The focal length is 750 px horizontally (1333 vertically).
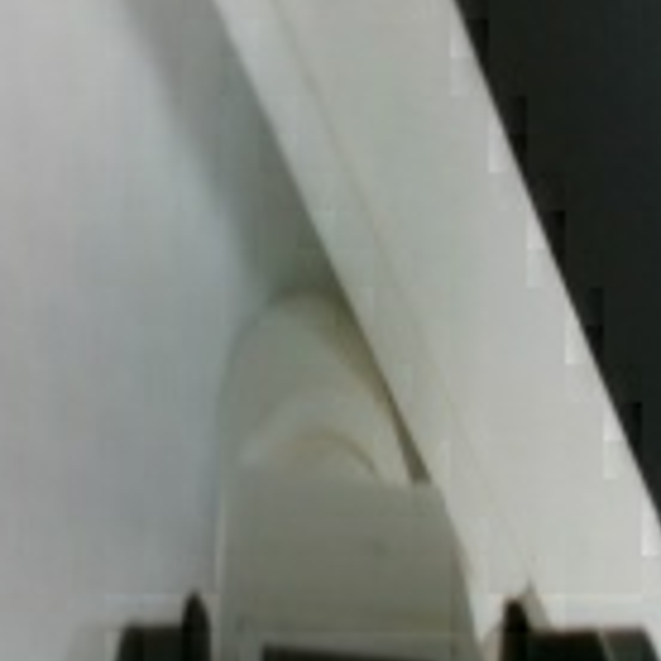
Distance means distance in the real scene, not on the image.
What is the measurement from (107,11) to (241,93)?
0.080 ft

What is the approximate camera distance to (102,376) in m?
0.14

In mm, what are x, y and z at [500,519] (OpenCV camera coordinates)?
(28, 18, 128)

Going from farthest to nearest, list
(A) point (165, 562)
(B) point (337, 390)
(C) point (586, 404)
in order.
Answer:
(A) point (165, 562), (C) point (586, 404), (B) point (337, 390)

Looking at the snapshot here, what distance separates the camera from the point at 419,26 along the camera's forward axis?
0.11m

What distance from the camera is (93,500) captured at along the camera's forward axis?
0.482ft

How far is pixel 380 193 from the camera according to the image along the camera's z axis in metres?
0.11

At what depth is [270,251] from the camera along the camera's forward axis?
141mm

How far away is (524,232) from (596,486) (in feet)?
0.10

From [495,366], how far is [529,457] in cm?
1.1

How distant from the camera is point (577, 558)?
0.13m

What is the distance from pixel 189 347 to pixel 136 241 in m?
0.01

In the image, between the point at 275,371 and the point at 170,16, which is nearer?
the point at 275,371

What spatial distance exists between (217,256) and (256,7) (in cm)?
4.0

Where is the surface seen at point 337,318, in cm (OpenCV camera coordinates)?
(0.1, -0.1, 14.0)

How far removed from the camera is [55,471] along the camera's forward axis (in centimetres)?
14.5

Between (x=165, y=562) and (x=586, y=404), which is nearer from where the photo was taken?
(x=586, y=404)

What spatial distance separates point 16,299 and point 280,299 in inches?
1.90

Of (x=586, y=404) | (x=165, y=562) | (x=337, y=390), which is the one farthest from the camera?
(x=165, y=562)

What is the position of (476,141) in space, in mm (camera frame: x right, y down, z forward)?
(22, -16, 114)

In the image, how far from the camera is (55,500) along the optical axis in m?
0.15

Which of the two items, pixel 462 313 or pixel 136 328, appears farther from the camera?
pixel 136 328

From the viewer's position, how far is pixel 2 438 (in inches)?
5.60
